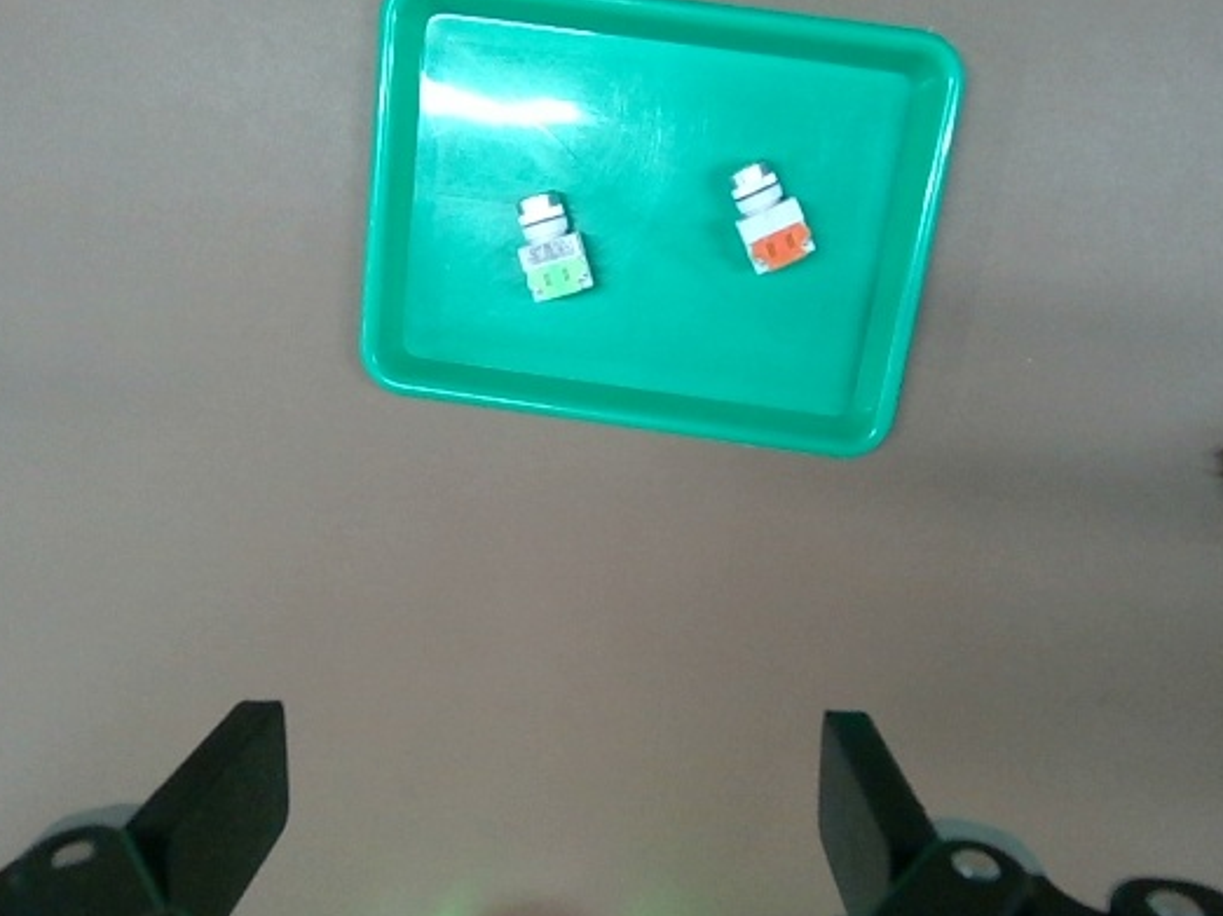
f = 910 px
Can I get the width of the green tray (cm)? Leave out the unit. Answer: 33.8
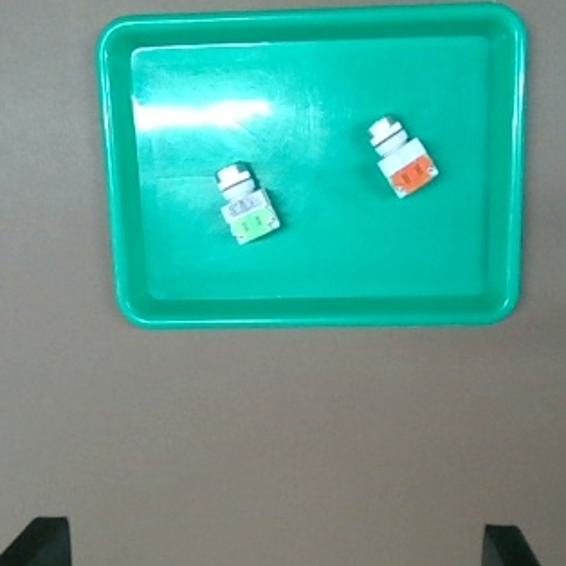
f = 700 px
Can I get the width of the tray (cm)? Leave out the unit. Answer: 33.8
